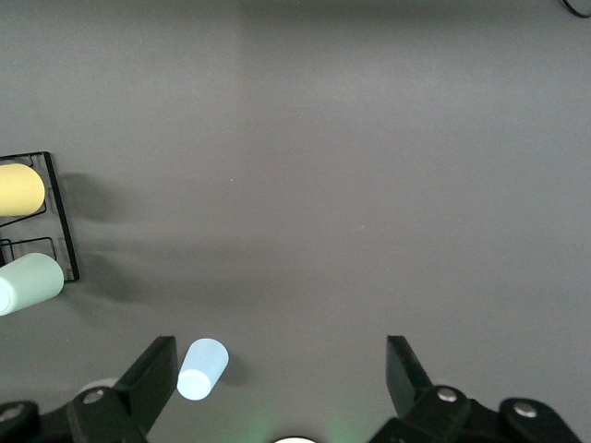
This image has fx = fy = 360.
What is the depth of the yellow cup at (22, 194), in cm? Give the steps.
Real size ≈ 7.4 cm
Opposite edges: (22, 164), (22, 215)
Size in pixels = 215 − 164 = 51 px
Depth = focal length × real size / size in pixels = 360 × 7.4 / 51 = 52.2 cm
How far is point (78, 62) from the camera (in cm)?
54.5
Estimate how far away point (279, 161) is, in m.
0.569
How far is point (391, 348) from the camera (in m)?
0.138
